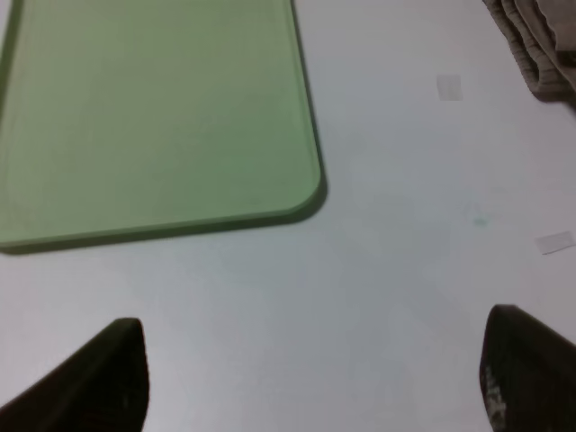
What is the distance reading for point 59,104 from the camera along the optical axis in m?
0.46

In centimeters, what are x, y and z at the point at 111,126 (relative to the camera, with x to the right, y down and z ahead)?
(-14.3, -7.2, 44.8)

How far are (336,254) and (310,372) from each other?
8.4 cm

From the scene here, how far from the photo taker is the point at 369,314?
0.36 meters

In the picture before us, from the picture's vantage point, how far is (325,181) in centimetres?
41.7

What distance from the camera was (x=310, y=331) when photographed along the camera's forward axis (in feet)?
1.17

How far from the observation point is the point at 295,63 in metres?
0.48

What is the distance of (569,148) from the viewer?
42.6 cm

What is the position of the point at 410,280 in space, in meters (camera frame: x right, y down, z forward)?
(0.084, 0.045, 0.372)

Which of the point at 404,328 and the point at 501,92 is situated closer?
the point at 404,328

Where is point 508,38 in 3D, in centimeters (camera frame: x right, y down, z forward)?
(19.4, -15.5, 48.7)

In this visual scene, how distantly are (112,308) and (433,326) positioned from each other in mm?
211

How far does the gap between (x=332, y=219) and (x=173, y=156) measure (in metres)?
0.14

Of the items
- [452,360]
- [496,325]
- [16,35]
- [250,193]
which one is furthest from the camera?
[16,35]

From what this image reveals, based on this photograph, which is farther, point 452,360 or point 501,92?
point 501,92

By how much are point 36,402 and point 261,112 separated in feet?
1.29

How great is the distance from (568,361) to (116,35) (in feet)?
1.65

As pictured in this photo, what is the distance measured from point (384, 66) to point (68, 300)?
31.7cm

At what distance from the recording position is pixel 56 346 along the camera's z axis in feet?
1.16

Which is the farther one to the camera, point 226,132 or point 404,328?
point 226,132

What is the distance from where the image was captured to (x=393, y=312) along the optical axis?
36.0cm

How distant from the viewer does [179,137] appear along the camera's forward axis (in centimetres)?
44.0

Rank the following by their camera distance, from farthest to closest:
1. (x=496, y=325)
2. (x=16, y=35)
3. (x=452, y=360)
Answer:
(x=16, y=35) → (x=452, y=360) → (x=496, y=325)
